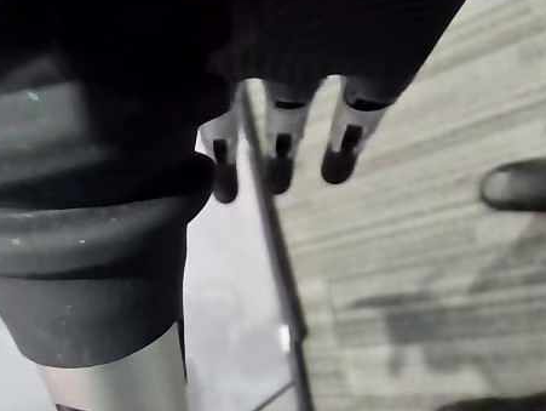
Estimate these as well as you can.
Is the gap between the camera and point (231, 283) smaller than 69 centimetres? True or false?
true
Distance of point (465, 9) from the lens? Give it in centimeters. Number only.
59.0
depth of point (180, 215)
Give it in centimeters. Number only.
5.9
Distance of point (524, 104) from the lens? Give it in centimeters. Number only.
53.9
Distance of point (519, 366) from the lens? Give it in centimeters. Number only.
50.5
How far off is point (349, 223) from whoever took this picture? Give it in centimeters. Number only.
62.7
